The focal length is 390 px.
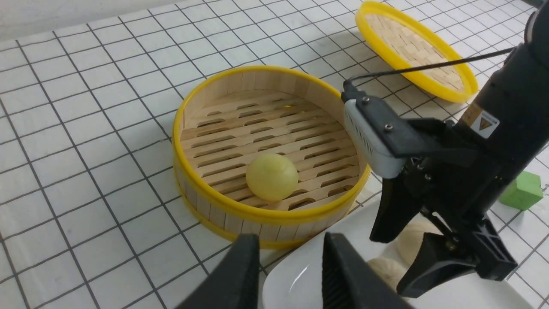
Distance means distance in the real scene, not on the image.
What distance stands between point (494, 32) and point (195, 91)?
64.4 cm

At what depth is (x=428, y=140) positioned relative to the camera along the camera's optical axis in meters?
0.271

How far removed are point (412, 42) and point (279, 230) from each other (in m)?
0.464

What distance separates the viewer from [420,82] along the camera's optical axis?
0.541 meters

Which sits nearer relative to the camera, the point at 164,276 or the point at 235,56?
the point at 164,276

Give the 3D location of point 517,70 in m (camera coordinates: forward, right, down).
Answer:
(0.257, 0.159, -0.059)

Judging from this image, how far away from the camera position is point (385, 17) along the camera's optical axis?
671 millimetres

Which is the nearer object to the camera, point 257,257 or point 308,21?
point 257,257

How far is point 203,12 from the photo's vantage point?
660 mm

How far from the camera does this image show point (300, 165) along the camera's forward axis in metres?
0.458

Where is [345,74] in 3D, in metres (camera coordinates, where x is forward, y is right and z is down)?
(0.621, 0.110, -0.136)

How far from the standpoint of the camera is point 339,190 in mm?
448

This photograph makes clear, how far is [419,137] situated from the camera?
0.268m

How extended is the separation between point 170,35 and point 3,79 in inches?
9.22

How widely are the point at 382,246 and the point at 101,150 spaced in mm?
343

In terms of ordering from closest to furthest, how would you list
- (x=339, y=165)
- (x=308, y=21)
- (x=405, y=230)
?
(x=405, y=230), (x=339, y=165), (x=308, y=21)

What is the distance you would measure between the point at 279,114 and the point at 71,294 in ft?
0.997

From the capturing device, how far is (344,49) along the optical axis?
66.3 cm

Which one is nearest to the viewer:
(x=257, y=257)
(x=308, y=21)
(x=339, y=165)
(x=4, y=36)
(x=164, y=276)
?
(x=257, y=257)

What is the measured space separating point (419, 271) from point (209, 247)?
0.687ft

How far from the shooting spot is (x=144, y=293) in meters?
0.369

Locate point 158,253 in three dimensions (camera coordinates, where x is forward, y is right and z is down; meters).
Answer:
(0.395, -0.120, 0.095)

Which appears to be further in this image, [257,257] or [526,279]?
[526,279]
